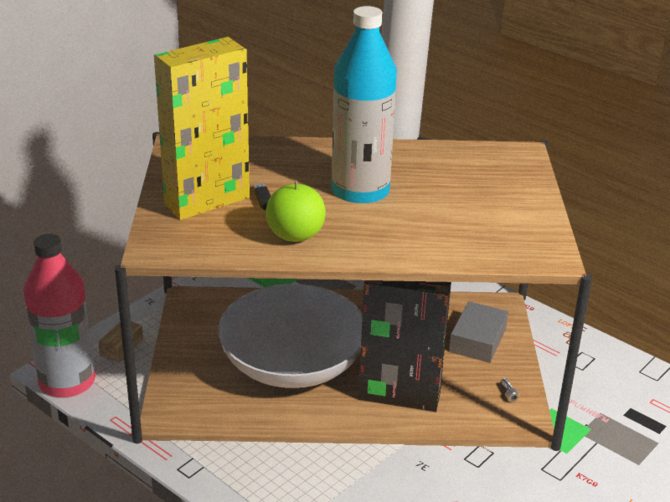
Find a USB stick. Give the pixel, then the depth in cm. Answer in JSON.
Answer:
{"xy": [262, 195], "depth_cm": 128.5}

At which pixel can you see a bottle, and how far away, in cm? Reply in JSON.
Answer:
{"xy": [363, 113], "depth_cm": 123.1}

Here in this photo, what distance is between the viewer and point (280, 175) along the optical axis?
1344 millimetres

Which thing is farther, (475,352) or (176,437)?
(475,352)

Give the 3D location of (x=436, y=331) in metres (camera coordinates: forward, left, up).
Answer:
(1.287, -0.116, -0.092)

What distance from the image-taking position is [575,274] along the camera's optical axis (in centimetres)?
118.9

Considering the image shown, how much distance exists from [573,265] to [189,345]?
51.4 centimetres

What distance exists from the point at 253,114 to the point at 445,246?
9.253ft

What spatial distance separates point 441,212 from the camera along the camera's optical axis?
1285mm

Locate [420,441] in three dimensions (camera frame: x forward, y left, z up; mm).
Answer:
(1317, -99, -222)

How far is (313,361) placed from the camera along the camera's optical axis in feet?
4.66

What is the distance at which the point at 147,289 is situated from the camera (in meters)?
2.04

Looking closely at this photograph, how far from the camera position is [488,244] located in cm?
123.1

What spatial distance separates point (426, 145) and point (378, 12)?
0.831 feet

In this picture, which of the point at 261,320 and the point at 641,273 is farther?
the point at 641,273

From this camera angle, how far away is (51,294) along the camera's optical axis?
1292mm

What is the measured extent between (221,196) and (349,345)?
0.28m

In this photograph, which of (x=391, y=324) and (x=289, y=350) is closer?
(x=391, y=324)

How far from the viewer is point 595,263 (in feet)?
10.70
